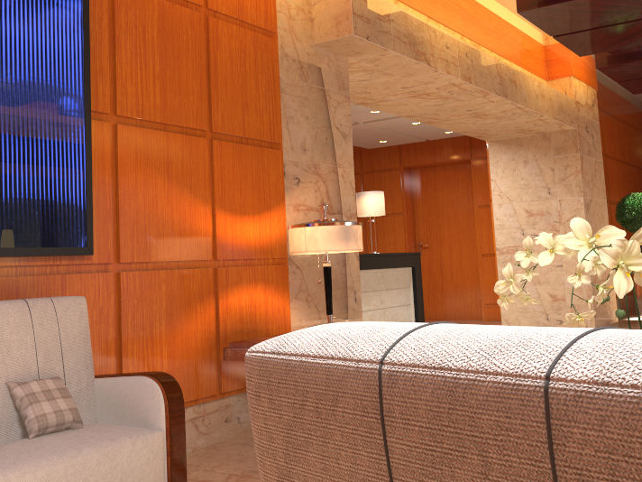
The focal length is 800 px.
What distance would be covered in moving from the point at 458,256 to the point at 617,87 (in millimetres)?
4779

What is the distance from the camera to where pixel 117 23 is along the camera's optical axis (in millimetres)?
4311

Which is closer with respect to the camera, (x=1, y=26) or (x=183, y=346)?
(x=1, y=26)

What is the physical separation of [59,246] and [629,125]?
46.5ft

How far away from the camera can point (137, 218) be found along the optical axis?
14.4 ft

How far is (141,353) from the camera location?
4.36 m

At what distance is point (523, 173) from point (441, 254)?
2.90 metres

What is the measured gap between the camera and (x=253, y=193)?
208 inches

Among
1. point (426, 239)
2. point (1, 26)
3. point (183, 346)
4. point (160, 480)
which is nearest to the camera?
point (160, 480)

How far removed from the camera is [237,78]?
5.20m

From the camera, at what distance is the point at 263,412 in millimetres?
723

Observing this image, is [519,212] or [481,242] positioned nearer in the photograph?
[519,212]

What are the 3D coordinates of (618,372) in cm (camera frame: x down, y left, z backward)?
(7, -17, -46)

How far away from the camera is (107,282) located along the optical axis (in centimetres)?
418

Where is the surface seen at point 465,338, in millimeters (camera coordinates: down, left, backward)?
(68, -101, -572)

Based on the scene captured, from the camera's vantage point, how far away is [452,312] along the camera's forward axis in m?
13.9

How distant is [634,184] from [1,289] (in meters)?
14.1

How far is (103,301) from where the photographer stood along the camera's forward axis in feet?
13.6

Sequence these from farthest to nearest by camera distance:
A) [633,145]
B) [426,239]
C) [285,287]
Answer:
[633,145] > [426,239] > [285,287]

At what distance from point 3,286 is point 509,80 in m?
6.62

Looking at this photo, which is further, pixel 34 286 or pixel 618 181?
pixel 618 181

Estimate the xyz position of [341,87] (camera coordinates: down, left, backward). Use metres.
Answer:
(-1.25, -0.17, -6.42)

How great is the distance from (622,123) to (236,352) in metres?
12.5
